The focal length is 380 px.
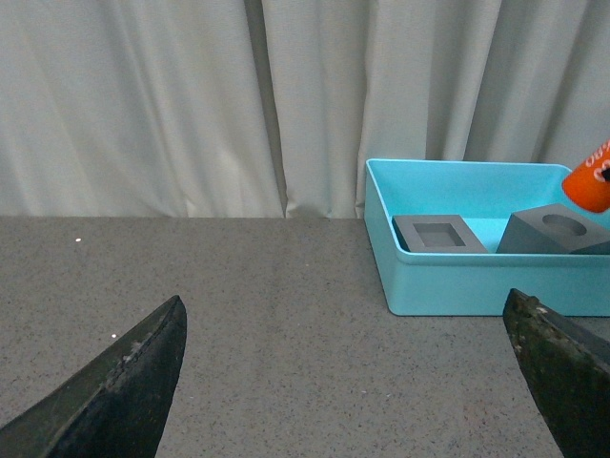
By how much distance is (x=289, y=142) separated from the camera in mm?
540

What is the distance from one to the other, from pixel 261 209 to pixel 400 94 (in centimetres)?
27.5

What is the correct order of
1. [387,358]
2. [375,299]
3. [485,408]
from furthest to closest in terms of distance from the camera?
[375,299] > [387,358] > [485,408]

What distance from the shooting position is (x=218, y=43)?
481 mm

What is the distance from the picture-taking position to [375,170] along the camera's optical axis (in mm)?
596

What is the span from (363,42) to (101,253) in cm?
47.0

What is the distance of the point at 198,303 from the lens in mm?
468

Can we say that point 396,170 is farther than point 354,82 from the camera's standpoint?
Yes

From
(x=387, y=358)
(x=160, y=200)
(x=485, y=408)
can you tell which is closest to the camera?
(x=485, y=408)

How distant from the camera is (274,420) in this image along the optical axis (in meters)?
0.35

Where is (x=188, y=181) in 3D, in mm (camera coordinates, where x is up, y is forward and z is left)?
(84, 597, 183)

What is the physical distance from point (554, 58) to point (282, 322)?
525mm

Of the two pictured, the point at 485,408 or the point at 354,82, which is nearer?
the point at 485,408

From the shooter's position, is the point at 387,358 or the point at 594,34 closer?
the point at 387,358

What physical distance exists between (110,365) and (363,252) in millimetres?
510

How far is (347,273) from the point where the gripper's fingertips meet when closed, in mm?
427

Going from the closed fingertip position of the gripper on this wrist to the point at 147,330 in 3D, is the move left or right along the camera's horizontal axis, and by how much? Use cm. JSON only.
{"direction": "left", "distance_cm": 4.4}

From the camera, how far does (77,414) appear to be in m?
0.06

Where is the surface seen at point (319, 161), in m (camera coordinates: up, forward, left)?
(0.110, 0.574, -0.023)

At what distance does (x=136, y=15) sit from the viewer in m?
0.47

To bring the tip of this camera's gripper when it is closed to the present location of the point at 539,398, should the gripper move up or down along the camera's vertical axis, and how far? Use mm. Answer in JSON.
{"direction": "down", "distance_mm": 19}

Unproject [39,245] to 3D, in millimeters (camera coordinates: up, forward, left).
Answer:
(-16, 556, 391)

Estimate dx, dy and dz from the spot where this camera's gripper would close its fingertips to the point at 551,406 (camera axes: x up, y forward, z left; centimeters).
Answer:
(-2.0, -1.8, -4.4)

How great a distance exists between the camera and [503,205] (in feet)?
2.10

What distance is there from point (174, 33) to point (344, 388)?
1.538ft

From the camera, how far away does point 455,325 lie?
0.45m
